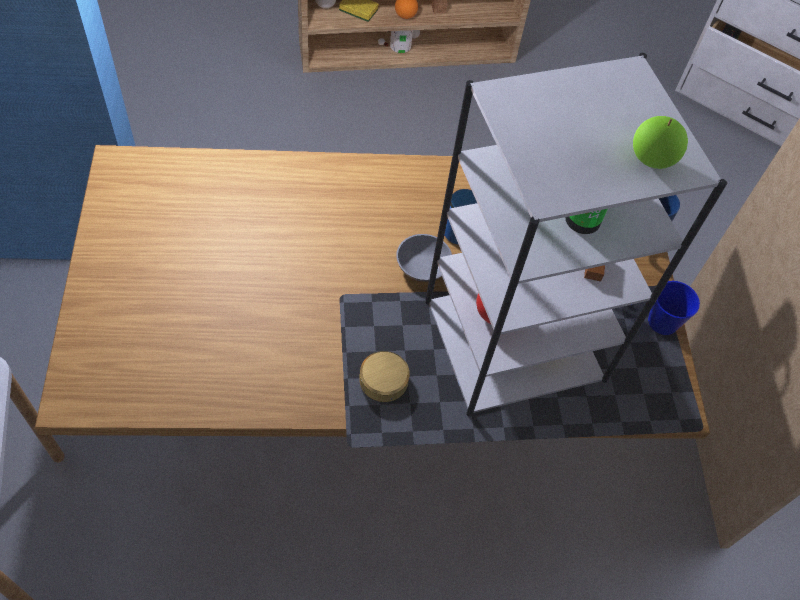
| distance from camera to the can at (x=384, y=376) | 1.47 m |
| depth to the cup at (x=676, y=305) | 1.61 m |
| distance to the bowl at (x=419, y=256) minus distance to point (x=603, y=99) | 0.50 m |
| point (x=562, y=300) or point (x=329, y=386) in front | point (x=562, y=300) |
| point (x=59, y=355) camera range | 1.49 m |
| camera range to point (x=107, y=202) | 1.67 m |
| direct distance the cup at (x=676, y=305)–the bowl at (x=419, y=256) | 0.49 m |
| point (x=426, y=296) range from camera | 1.58 m |
